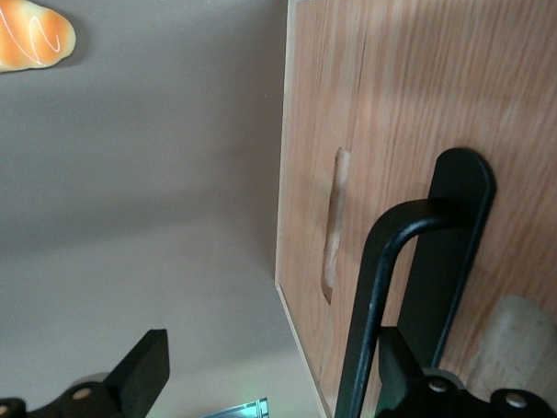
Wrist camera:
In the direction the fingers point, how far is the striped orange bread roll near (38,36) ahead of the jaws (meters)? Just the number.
0.126

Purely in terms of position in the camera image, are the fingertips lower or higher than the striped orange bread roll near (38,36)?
lower

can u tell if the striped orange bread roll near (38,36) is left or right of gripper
left

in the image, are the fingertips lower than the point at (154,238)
yes

